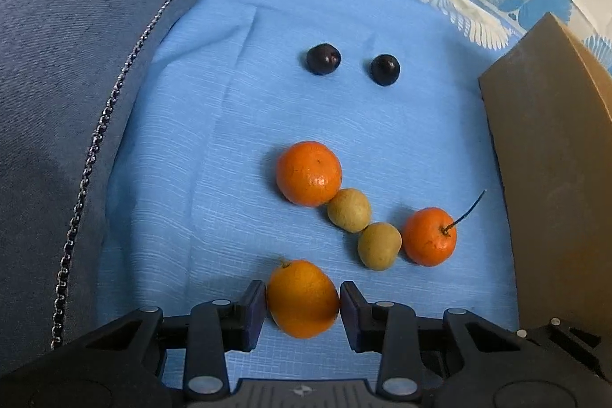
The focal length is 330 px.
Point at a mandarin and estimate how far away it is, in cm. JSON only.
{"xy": [308, 169], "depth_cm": 18.2}
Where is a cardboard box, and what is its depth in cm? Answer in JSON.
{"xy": [581, 177], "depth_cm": 19.7}
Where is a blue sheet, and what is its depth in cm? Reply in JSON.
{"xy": [199, 217], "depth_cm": 17.3}
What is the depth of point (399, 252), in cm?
21.6
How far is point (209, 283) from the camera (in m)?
0.166
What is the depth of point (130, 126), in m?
0.180
